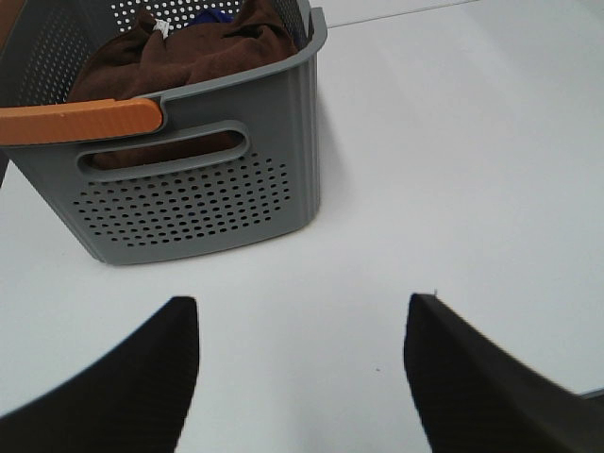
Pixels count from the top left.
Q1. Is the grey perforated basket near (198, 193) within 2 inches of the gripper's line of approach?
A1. no

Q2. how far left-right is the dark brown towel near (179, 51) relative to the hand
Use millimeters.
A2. Just about 123 millimeters to the left.

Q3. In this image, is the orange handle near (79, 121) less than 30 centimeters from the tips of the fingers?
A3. yes

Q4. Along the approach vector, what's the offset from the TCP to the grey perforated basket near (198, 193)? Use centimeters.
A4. Estimated 25.6 centimeters.

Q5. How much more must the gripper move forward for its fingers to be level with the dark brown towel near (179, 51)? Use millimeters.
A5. 426 millimeters more.

